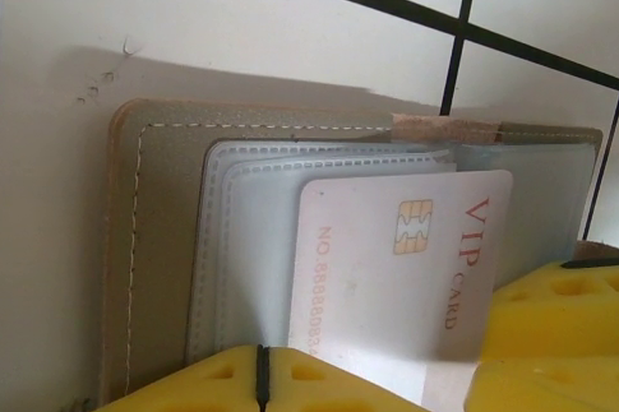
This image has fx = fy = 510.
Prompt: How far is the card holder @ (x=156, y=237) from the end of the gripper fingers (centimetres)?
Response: 3.5

